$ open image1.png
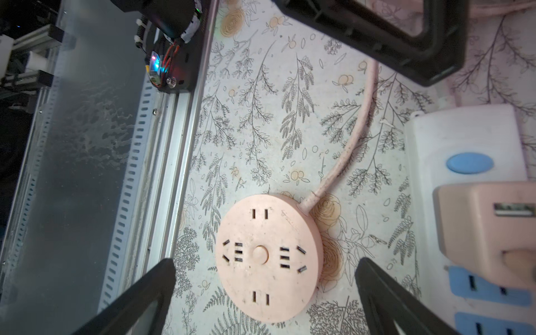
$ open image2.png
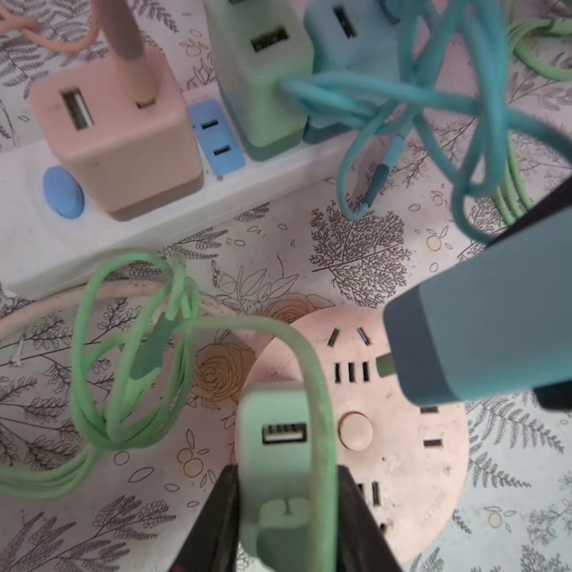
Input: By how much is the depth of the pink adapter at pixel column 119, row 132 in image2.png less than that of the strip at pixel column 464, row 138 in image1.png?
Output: 2.9 cm
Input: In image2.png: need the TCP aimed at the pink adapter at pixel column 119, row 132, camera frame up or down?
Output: Up
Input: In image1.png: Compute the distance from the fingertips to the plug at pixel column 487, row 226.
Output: 10.1 cm
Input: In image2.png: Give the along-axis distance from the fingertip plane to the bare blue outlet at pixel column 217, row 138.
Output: 9.8 cm
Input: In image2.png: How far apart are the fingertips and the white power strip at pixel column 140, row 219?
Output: 10.9 cm
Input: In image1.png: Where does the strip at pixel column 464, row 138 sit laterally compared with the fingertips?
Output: 12.9 cm right
